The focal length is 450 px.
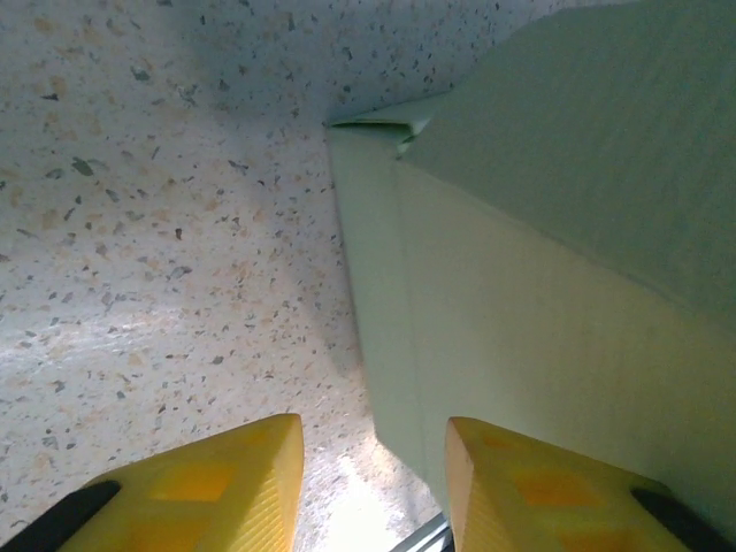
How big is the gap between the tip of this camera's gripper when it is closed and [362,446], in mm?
150

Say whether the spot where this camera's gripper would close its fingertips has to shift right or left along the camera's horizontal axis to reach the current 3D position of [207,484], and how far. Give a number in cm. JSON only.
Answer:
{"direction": "left", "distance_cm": 2.7}

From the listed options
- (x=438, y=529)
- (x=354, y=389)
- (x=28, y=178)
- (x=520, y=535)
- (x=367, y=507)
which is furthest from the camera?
(x=438, y=529)

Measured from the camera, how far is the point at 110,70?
0.341ft

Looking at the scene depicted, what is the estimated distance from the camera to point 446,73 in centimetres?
17.4

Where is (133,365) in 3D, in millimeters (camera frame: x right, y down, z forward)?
(-71, 27, 135)

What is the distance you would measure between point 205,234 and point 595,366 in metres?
0.110

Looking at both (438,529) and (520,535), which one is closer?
(520,535)

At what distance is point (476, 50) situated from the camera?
0.591 ft

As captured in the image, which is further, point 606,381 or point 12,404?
point 12,404

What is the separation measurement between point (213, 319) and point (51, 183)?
61mm

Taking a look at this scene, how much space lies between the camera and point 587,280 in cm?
6.5

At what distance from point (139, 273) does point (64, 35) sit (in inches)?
2.34

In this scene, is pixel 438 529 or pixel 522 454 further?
pixel 438 529

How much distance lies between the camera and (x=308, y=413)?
0.195 meters

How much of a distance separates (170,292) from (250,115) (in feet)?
0.188

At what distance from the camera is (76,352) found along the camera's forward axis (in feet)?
0.401

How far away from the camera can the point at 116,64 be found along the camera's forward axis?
0.342 feet

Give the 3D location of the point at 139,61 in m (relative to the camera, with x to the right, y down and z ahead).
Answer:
(-0.055, -0.052, 0.107)

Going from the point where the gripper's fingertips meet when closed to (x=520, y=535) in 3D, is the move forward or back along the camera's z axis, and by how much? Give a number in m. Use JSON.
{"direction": "back", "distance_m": 0.040}

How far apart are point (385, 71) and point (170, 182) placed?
82 mm

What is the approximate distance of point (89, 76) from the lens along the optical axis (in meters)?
0.102

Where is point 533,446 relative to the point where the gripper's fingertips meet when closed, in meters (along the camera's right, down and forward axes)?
(0.026, -0.005, -0.018)

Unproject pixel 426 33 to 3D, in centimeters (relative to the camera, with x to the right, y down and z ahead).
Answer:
(2.1, -8.7, 16.0)

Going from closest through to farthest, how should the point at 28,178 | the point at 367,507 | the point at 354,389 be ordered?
1. the point at 28,178
2. the point at 354,389
3. the point at 367,507

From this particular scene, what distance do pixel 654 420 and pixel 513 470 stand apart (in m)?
0.021

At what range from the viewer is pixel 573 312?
6.9 centimetres
